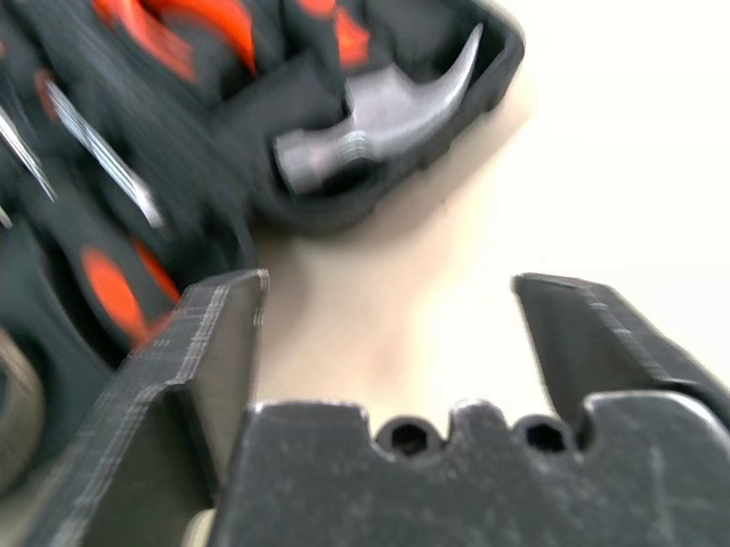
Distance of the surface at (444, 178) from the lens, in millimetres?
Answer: Approximately 194 millimetres.
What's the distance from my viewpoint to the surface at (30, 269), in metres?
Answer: 0.157 metres or so.
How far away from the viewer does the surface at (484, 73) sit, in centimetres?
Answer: About 19.9 centimetres.
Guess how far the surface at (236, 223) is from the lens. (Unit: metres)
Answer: About 0.167 metres from the camera.
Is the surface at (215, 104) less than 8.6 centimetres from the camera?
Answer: No.
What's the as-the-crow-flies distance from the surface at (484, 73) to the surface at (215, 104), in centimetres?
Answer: Roughly 11.9 centimetres.
